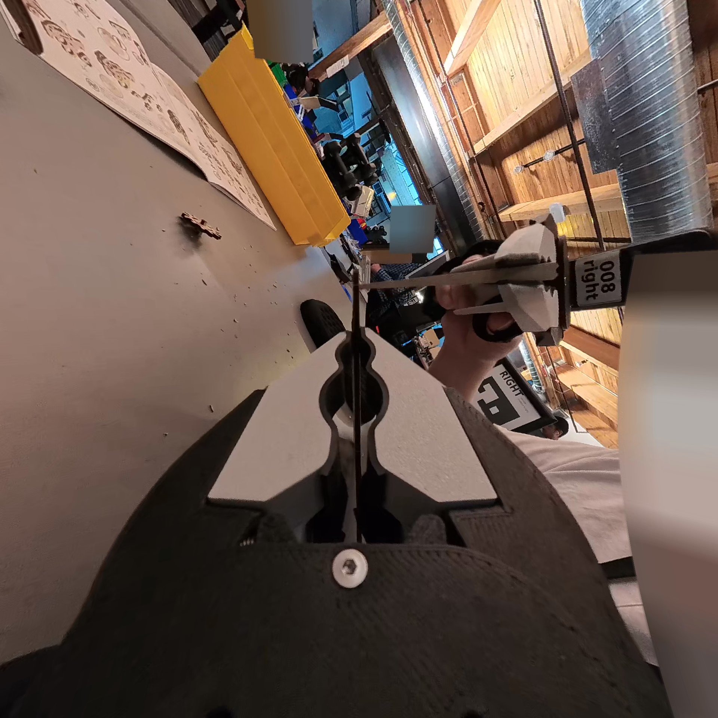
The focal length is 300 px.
z offset point x=545, y=167 from point x=241, y=295 (centimetres) = 408.8
z offset point x=604, y=222 from point x=379, y=328 (centimetres) = 123.0
distance between point x=294, y=447 and point x=545, y=167 (centimetres) = 577.6
measured depth of point x=72, y=506 (centimetres) = 9.2
camera-to-point x=28, y=542 distance (centimetres) = 8.0
point x=294, y=447 distance from lens (centimetres) = 7.6
est. distance point x=28, y=542 to point x=379, y=328 (centimetres) = 244.5
